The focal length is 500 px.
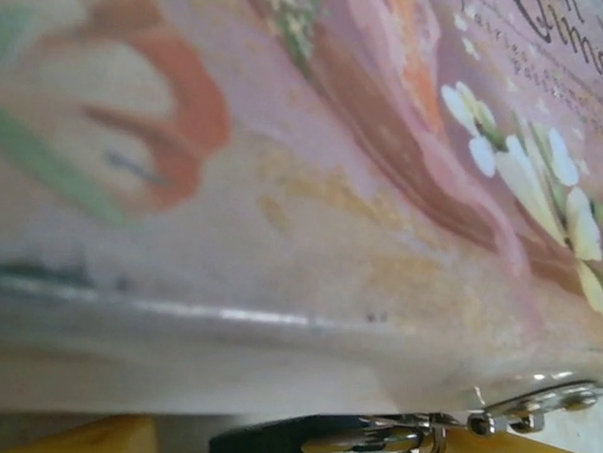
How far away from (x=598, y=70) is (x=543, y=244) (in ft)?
0.23

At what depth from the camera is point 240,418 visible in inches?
4.66

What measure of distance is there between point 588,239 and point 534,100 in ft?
0.07

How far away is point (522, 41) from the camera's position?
8.5 cm

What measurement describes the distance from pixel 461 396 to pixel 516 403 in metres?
0.01

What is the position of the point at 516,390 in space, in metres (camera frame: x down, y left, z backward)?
(0.021, -0.027, -0.063)

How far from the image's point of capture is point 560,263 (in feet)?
0.20

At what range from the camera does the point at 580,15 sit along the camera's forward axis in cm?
11.9

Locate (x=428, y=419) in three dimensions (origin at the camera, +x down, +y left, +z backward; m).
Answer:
(0.032, -0.021, -0.080)

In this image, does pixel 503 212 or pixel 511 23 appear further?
pixel 511 23

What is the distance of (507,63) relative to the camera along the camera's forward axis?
7.6 centimetres

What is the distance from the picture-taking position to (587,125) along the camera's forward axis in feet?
0.29

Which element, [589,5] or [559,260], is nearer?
[559,260]

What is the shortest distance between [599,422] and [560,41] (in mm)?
220

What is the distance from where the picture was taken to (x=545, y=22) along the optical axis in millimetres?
98

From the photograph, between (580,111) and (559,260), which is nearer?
(559,260)

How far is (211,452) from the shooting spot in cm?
9.9

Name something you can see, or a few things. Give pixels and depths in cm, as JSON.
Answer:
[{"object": "padlock", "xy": [281, 447], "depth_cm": 8.3}]
